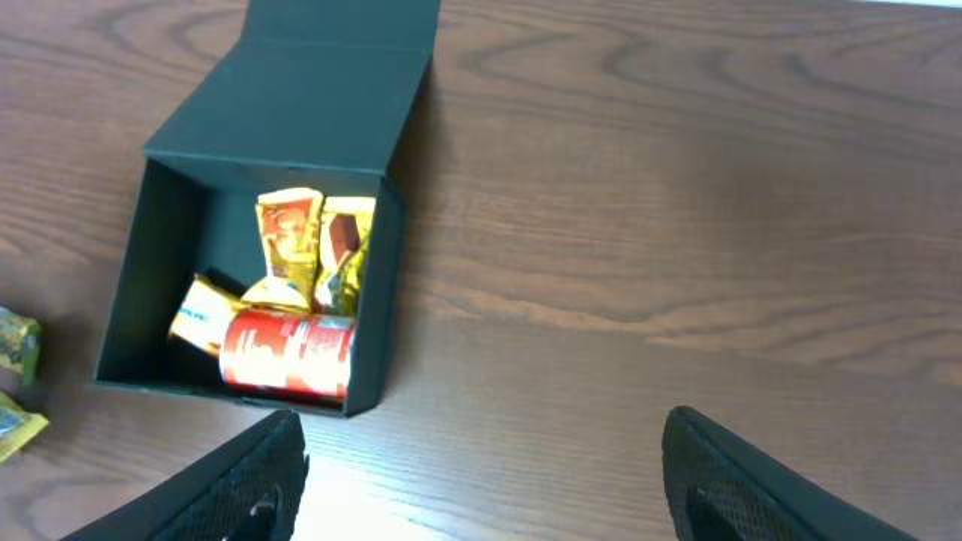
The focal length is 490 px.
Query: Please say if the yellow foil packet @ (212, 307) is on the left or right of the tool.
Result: Left.
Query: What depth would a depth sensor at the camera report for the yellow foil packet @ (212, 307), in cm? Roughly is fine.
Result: Roughly 42 centimetres.
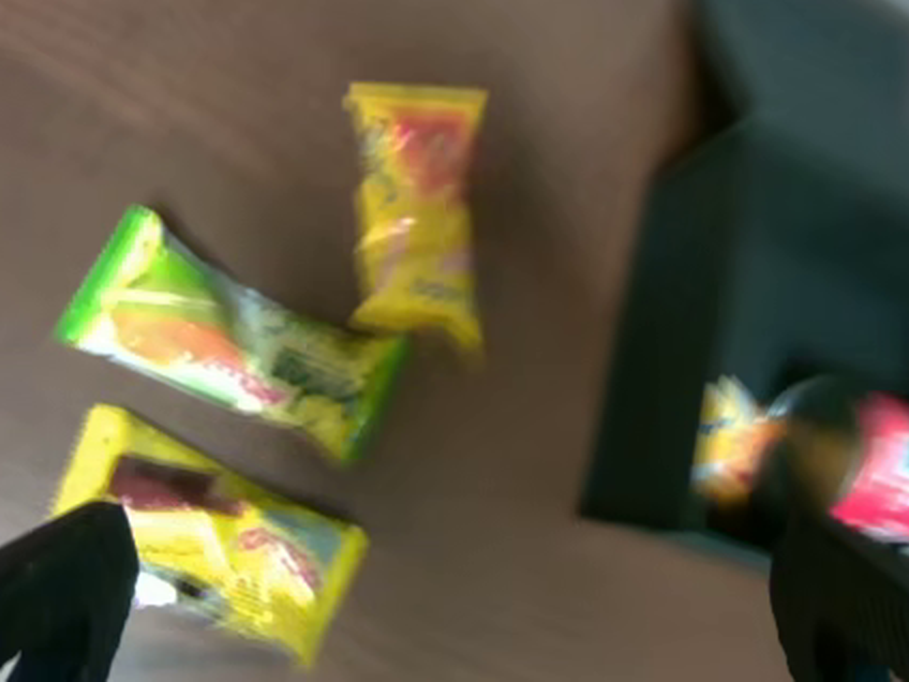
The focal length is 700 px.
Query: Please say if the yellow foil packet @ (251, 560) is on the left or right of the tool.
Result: Left.
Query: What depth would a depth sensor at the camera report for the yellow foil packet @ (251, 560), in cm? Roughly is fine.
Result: Roughly 25 centimetres.
